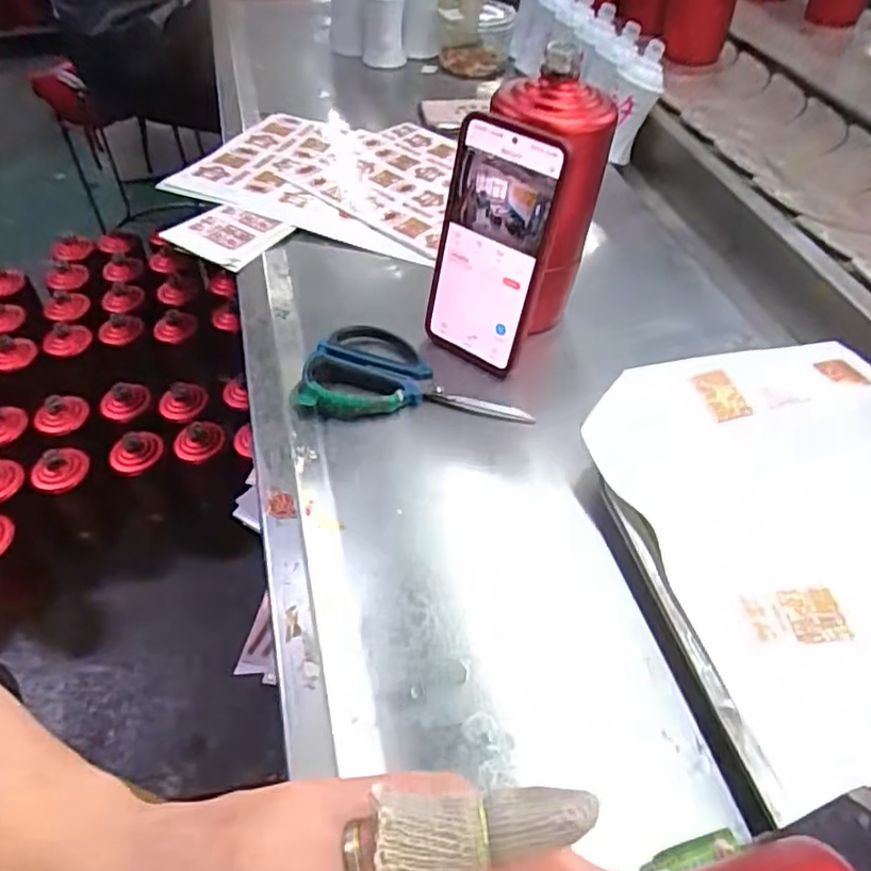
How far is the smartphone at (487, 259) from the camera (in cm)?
48.2
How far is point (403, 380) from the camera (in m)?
0.492
